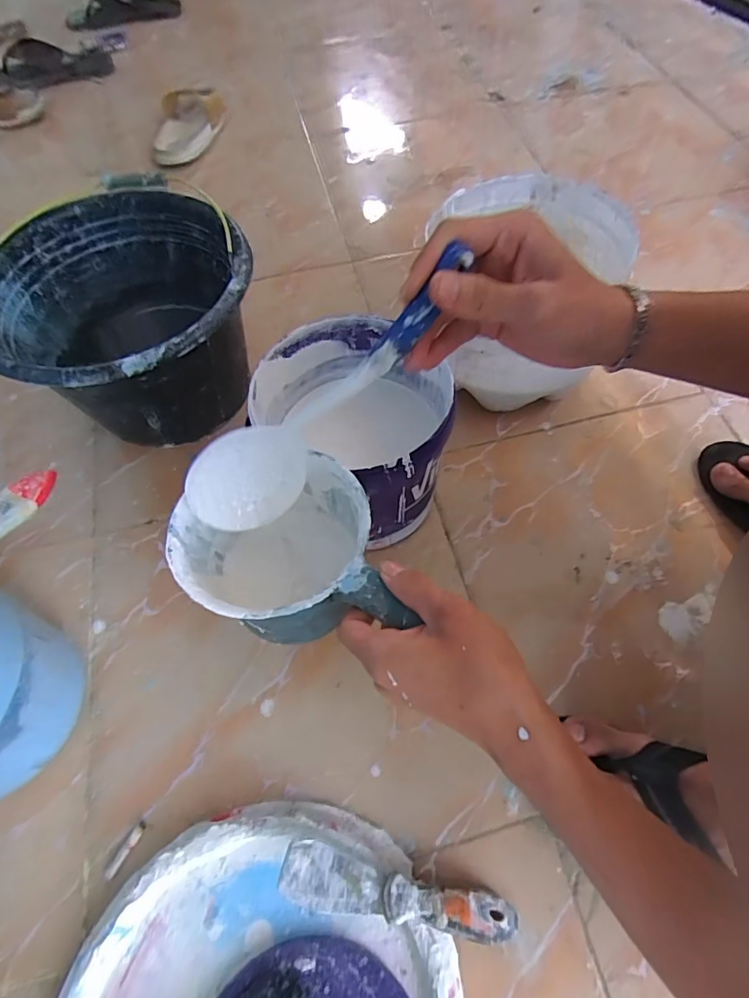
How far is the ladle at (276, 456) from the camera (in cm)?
33.3
